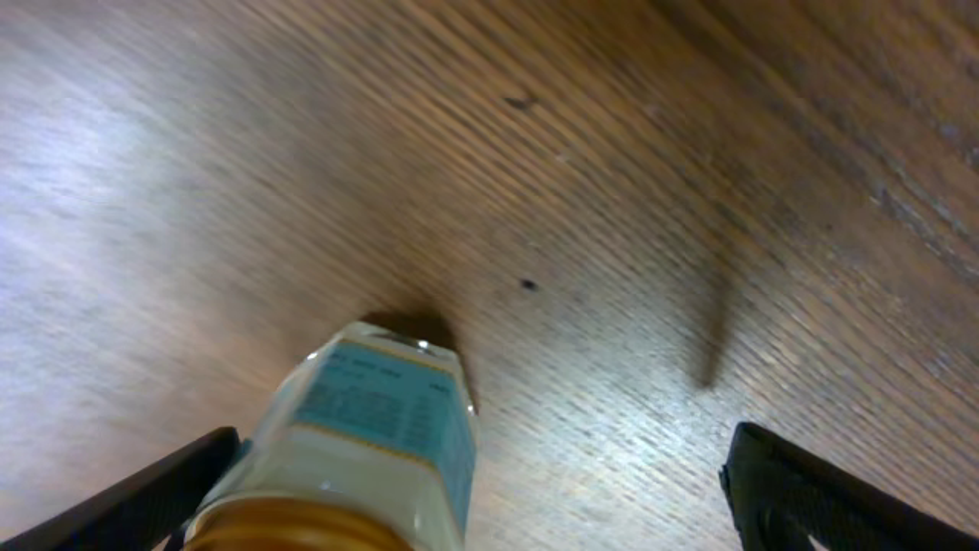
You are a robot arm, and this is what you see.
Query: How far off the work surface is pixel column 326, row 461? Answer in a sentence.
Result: Relative to the work surface, the height of pixel column 326, row 461 is 1.4 inches.
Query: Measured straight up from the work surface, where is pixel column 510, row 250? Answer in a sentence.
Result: Relative to the work surface, the height of pixel column 510, row 250 is 0.0 inches.
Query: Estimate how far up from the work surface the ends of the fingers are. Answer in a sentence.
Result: The fingertips are 0.6 inches off the work surface.
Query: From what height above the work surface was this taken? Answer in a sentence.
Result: The lens's height over the work surface is 3.3 inches.
